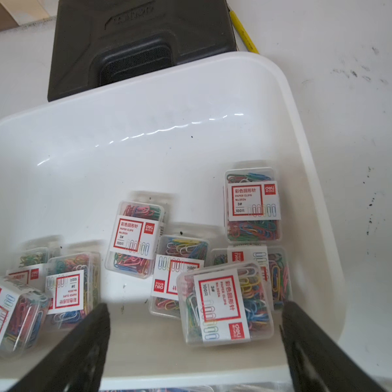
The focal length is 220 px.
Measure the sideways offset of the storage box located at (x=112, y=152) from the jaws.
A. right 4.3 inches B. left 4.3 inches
B.
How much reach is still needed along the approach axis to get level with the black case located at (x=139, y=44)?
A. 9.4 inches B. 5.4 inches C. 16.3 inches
A.
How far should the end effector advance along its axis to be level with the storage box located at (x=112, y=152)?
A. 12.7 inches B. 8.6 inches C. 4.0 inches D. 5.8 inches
B.
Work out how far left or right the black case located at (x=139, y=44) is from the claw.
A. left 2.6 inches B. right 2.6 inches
A.
